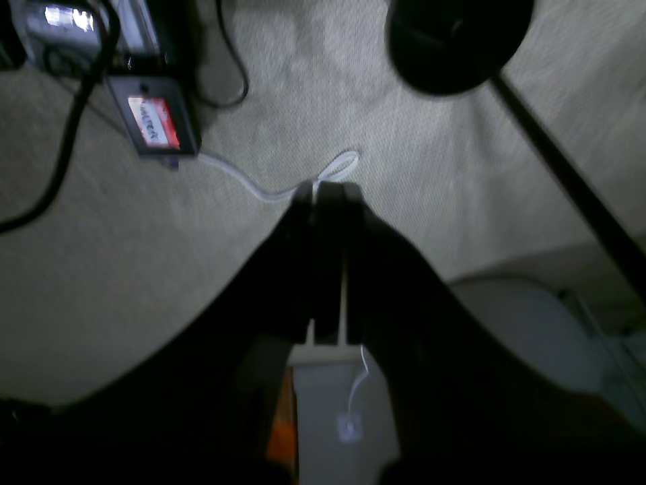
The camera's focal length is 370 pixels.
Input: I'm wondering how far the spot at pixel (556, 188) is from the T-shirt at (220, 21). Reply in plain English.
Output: I'd need a view that shows the T-shirt, and this one doesn't.
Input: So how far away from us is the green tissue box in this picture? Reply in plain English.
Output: I can't see the green tissue box here.
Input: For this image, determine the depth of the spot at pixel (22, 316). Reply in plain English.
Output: 1040 millimetres from the camera.
